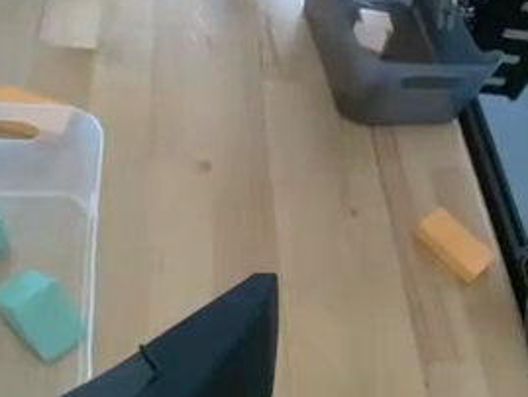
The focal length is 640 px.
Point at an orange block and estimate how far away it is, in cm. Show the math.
Location: (462, 252)
Opposite edges: (427, 219), (483, 271)
Size in pixels = √((483 − 427)² + (271 − 219)²) = 76 px
Actual size ≈ 6.1 cm
Distance = focal length × actual size / size in pixels = 640 × 6.1 / 76 = 51.4 cm
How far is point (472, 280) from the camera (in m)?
0.507
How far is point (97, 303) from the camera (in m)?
0.415
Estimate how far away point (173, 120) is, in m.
0.526
